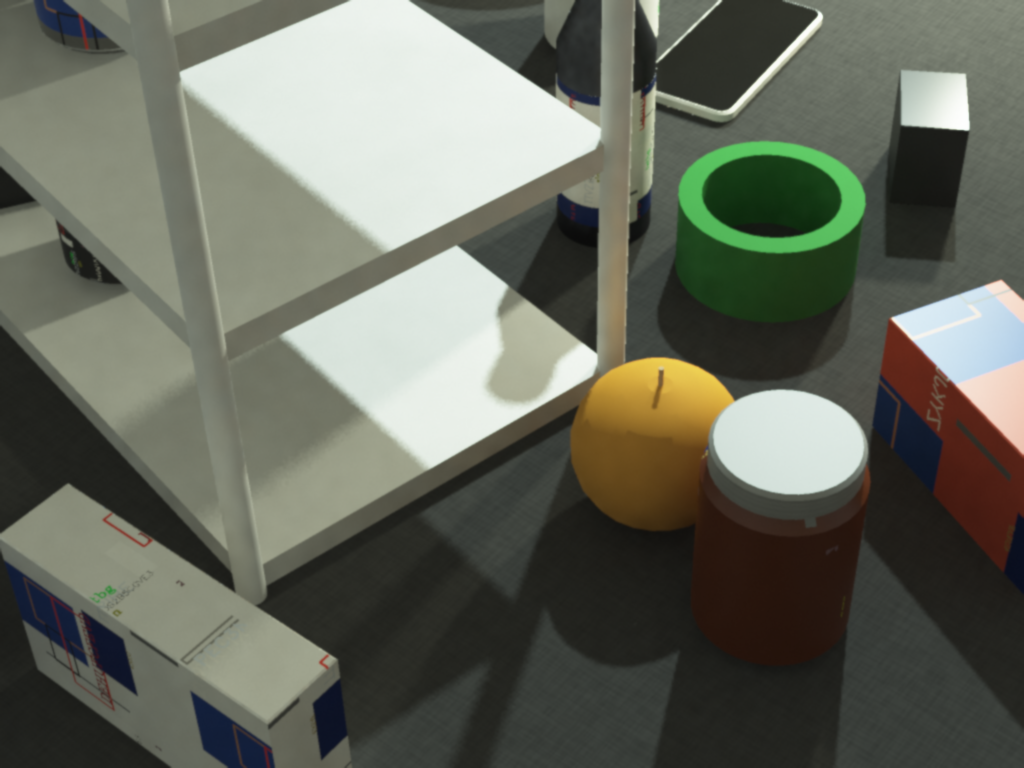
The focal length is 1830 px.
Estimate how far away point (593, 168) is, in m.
0.852
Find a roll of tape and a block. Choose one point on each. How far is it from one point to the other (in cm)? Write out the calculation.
Roll of tape: at (762, 263), depth ≈ 96.6 cm
Block: at (928, 138), depth ≈ 103.4 cm
Offset in the image plane ≈ 12.8 cm
Depth offset = 103.4 − 96.6 = 6.8 cm
Straight-line distance = √(offset in the image plane² + depth offset²) = √(12.8² + 6.8²) = 14.5 cm
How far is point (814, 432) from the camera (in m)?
0.771
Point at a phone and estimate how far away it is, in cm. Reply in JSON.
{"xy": [731, 55], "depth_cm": 117.3}
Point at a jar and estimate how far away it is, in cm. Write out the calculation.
Position in the image: (779, 526)
Edges: (756, 663), (797, 391)
Apparent span = √((797 − 756)² + (663 − 391)²) = 275 px
Real span ≈ 12.4 cm
Depth = focal length × real span ÷ apparent span = 1830 × 12.4 ÷ 275 = 82.5 cm
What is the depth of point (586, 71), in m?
0.966
